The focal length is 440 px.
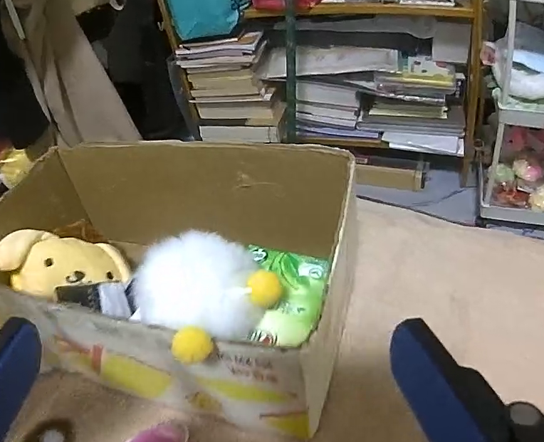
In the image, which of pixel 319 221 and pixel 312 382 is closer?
pixel 312 382

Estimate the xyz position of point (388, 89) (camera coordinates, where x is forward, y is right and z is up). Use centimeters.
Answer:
(90.8, 25.9, 28.2)

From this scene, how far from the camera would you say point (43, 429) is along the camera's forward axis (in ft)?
0.84

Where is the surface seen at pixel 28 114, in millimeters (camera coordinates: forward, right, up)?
(923, -585, 255)

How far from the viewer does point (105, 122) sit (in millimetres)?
1038

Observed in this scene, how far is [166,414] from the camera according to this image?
26.6 cm

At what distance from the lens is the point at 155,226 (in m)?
0.36

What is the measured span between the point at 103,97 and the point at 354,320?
90.0 centimetres

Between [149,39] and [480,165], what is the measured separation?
2.850 feet

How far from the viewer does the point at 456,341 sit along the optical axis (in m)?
0.28

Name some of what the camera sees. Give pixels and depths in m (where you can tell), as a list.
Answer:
- cardboard box (318, 296)
- blanket (539, 317): 0.280 m
- white fluffy toy (197, 289): 0.188 m

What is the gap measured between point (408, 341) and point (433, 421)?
22 mm

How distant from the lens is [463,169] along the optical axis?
96.3 cm

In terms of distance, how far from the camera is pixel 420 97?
2.944 ft

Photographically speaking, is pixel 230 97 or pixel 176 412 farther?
pixel 230 97

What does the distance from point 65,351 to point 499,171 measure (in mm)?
899

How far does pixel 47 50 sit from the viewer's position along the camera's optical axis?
0.88 m
